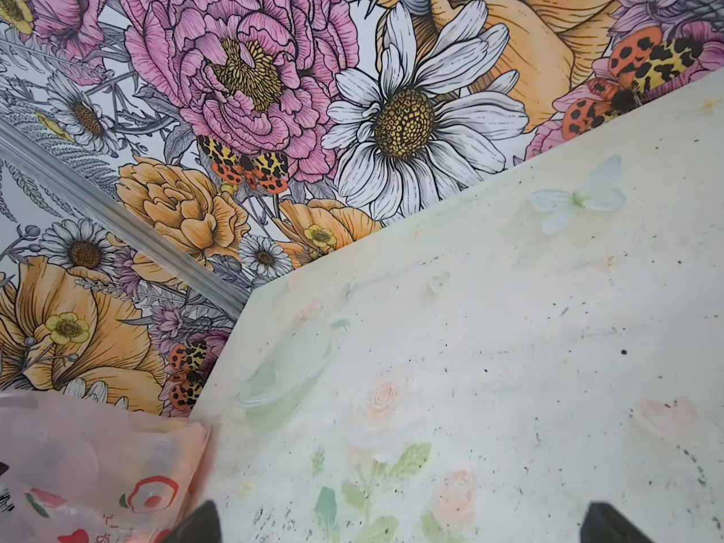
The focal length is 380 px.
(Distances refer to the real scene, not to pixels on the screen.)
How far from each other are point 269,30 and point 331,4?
0.310 feet

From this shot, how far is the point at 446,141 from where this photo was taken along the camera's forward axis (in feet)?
1.85

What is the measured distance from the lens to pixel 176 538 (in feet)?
0.26

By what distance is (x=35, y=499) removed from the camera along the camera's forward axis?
0.50 meters

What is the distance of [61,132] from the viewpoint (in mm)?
771

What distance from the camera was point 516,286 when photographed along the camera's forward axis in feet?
1.33

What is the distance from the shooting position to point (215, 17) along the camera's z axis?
0.54 m

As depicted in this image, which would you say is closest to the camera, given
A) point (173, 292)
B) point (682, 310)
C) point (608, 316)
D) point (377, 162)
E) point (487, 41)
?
point (682, 310)

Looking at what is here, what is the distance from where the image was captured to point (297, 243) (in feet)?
2.67

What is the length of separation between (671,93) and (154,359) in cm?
97.7

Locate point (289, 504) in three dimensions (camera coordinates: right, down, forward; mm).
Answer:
(-85, 262, 449)

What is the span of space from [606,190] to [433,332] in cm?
24.3

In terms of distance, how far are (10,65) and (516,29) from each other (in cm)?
76.4

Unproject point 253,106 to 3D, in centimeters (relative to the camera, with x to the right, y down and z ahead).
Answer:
(-15.7, -22.8, 61.7)

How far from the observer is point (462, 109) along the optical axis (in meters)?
0.52

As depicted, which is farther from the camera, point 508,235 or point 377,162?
point 377,162

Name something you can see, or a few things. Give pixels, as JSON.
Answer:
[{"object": "clear shallow bowl", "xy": [281, 371]}]

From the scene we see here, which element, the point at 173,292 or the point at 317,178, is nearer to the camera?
the point at 317,178
